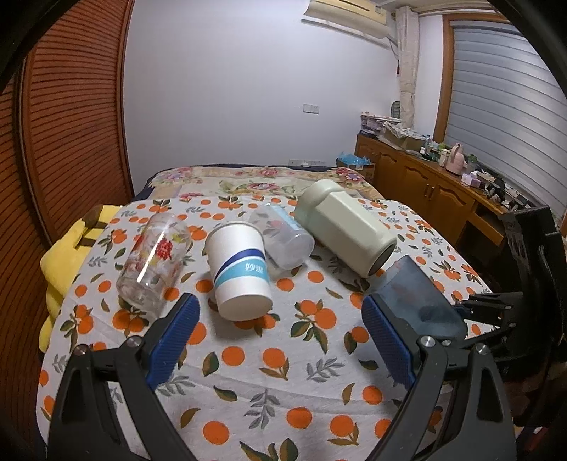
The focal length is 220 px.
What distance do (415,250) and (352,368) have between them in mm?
268

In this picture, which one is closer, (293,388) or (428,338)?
(428,338)

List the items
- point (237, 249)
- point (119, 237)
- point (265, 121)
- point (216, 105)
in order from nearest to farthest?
1. point (237, 249)
2. point (119, 237)
3. point (216, 105)
4. point (265, 121)

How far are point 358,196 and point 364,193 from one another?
0.199 feet

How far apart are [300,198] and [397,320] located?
0.237m

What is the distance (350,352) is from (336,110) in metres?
2.374

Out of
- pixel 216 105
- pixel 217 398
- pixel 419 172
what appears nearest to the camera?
pixel 217 398

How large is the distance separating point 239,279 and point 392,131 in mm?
1971

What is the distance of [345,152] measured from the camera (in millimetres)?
2304

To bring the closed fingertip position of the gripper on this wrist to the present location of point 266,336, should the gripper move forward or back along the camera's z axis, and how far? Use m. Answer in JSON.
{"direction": "forward", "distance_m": 0.065}

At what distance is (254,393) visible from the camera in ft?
0.480

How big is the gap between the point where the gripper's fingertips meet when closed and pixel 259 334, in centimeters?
9.3

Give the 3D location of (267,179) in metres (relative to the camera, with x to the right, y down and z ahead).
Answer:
(-0.088, -0.328, 1.255)

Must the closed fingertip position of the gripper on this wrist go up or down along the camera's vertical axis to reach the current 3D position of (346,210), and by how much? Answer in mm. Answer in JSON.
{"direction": "up", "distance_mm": 67}

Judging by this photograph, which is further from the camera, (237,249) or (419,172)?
(419,172)

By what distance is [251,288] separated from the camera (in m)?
0.181

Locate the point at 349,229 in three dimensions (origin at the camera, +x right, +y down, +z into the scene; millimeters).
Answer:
(83, -7, 258)

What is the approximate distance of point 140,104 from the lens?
4.919 feet

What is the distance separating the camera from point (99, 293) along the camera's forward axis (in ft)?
0.632

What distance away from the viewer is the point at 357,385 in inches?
6.12

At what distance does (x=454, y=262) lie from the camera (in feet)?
1.070

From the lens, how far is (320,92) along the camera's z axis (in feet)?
6.101

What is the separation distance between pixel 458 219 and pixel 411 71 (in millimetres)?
1619

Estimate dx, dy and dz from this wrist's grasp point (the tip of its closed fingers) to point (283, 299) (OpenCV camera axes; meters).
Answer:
(0.002, 0.037, 0.107)

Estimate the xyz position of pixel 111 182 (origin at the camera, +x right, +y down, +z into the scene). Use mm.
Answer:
(-862, -268, 830)

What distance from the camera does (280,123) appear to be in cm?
198.3

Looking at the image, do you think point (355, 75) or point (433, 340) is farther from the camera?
point (355, 75)
